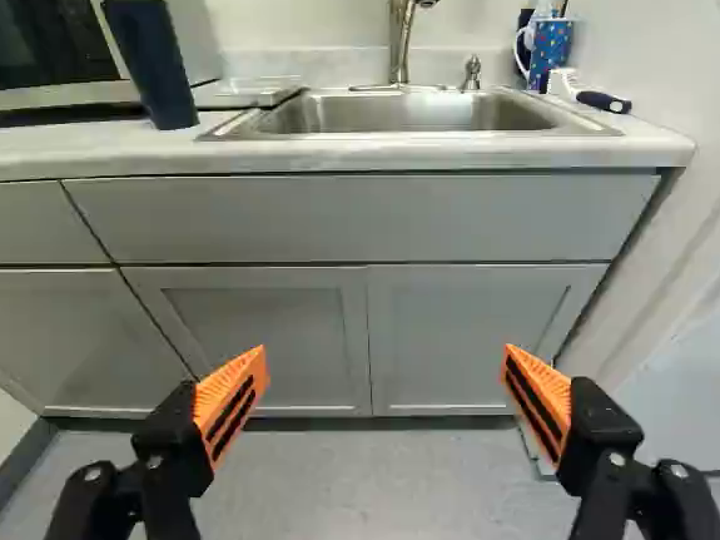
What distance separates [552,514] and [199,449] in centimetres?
97.2

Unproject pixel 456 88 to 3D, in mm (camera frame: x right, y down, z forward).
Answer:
(261, -488, 814)

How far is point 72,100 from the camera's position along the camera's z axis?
0.609 m

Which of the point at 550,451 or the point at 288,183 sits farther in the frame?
the point at 288,183

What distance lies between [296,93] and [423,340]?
0.684 meters

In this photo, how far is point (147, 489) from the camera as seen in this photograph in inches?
3.80

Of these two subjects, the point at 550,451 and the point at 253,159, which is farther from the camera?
the point at 253,159

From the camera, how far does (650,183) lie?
428 millimetres

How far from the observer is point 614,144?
0.406 metres

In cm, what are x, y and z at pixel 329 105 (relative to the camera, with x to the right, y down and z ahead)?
(-7.8, -43.4, 82.9)

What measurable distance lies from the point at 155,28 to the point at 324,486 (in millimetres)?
1010

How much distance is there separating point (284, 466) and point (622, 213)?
0.989 m

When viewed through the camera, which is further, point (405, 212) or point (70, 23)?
point (70, 23)

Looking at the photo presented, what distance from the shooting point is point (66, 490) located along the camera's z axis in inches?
3.83

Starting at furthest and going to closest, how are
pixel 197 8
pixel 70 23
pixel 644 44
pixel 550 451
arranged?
pixel 197 8 > pixel 70 23 > pixel 644 44 > pixel 550 451

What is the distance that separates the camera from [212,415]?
126mm

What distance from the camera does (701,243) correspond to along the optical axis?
1.255 feet

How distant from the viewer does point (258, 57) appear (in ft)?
2.935

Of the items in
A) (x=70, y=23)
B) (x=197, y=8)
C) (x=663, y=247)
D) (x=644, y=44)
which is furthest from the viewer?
(x=197, y=8)

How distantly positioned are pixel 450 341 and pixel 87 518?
2.004ft

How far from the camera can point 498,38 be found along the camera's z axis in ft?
2.750

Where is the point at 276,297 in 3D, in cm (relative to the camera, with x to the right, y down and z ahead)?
(-16.2, 5.5, 59.4)

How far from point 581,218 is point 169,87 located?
2.280 ft
